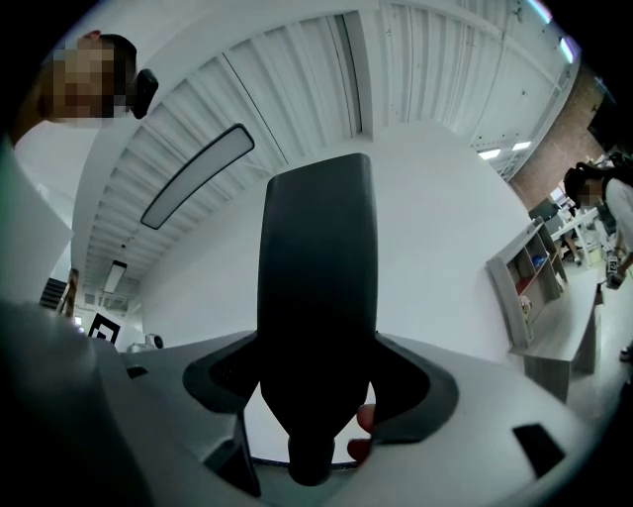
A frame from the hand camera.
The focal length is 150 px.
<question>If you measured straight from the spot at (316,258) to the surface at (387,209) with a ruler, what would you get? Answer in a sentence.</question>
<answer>The vector from the spot at (316,258) to the surface at (387,209) has a length of 41.2 inches.</answer>
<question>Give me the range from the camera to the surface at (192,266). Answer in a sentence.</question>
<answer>The surface at (192,266) appears at a camera distance of 52.1 inches.</answer>
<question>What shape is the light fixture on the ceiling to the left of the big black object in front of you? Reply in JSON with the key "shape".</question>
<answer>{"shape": "long rectangle with rounded corners"}</answer>
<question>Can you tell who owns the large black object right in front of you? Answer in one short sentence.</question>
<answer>No, I can't tell who owns it from the photo.</answer>
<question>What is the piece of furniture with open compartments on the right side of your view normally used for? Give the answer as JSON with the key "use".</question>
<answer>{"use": "storing and displaying items"}</answer>
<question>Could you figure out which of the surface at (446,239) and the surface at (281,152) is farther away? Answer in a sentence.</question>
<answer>Seen from the camera, of the surface at (446,239) and the surface at (281,152) the further one is the surface at (281,152).</answer>
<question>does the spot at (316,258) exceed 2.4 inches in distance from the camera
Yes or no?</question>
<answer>Yes.</answer>
